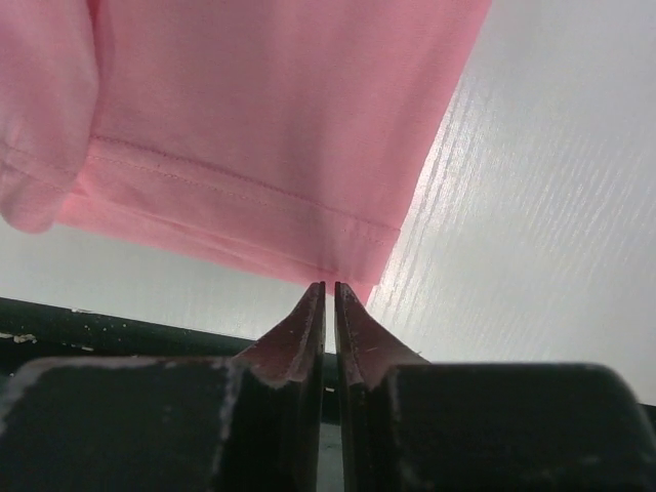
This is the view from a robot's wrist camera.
[INFO] the hem at 261,201 z distance from camera: 15 cm.
[INFO] the surface at 318,162 depth value: 14 cm.
[INFO] direct distance the hem at 261,201–the surface at 477,191: 8 cm.
[INFO] depth of the surface at 434,27: 13 cm.
[INFO] 3D distance between the surface at 530,97 and the surface at 318,162: 8 cm.
[INFO] the surface at 477,191 observed depth: 15 cm.
[INFO] depth to the surface at 234,99: 14 cm.
